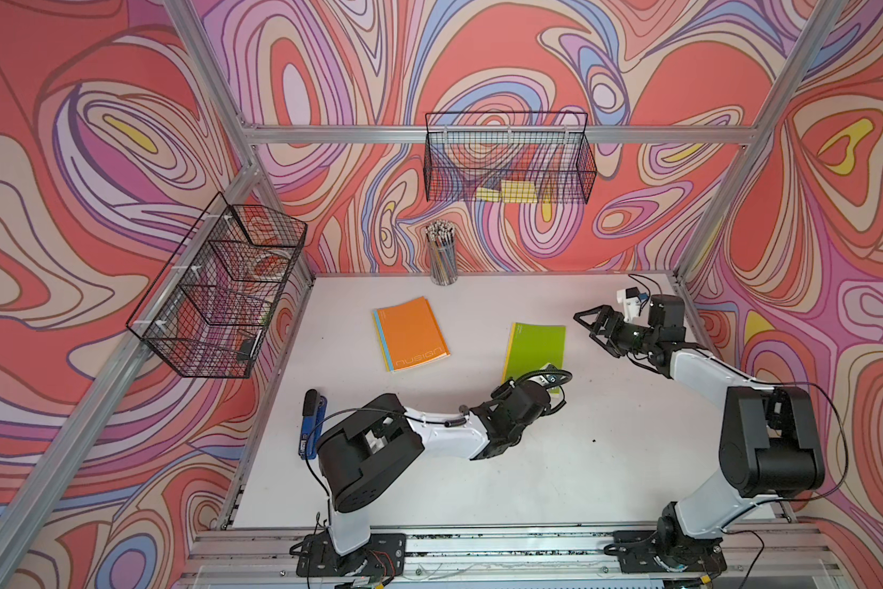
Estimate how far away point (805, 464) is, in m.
0.467
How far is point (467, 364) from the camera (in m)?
0.997
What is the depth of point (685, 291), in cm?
124.7
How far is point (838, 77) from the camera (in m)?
0.731
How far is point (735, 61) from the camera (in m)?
0.818
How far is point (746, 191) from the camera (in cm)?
97.7
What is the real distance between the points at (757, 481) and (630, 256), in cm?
86.7
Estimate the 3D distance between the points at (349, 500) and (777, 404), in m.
0.556
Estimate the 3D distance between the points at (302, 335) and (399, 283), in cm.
31.7
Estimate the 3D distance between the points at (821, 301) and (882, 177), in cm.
22.9
